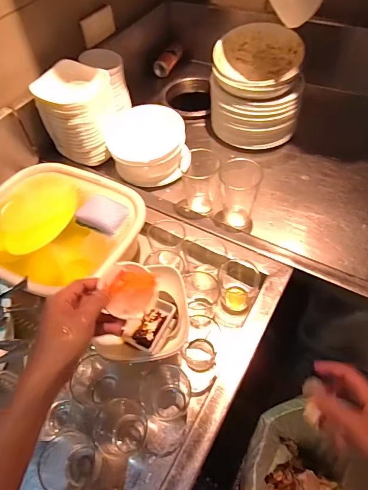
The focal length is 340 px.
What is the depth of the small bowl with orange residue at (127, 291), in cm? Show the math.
Opposite edges: (98, 288), (156, 288)
True size ≈ 7.2 cm
Size in pixels = 156 − 98 = 58 px
Depth = focal length × true size / size in pixels = 340 × 7.2 / 58 = 42.2 cm
